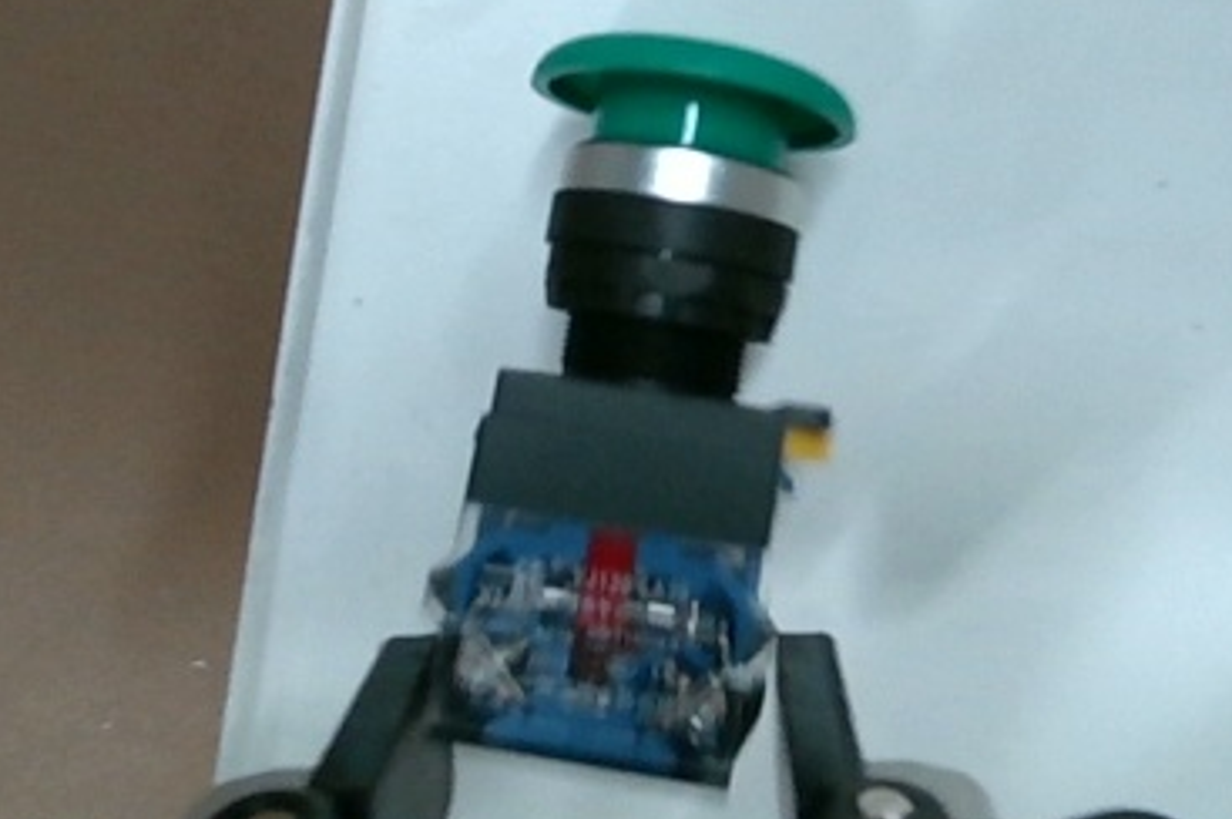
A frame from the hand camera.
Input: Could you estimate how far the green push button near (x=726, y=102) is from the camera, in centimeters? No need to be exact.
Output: approximately 17 cm
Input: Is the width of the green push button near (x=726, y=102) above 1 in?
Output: nope
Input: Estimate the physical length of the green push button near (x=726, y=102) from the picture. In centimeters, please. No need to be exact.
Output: approximately 4 cm
